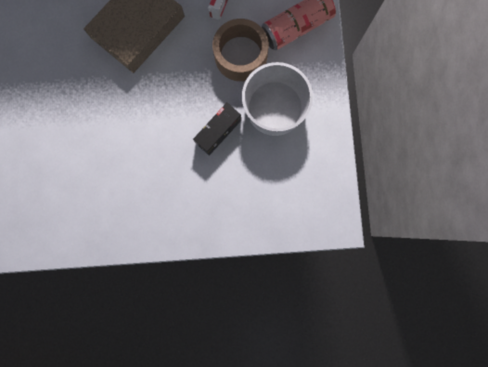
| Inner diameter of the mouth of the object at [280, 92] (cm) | 11 centimetres |
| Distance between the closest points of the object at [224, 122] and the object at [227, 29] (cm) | 5 centimetres |
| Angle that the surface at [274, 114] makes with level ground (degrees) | 0 degrees |
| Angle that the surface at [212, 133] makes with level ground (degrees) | 0 degrees |
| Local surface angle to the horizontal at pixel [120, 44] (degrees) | 0 degrees |
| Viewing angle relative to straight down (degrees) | 6 degrees |
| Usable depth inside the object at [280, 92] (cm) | 6 centimetres |
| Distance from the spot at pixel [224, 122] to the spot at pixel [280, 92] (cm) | 13 centimetres |
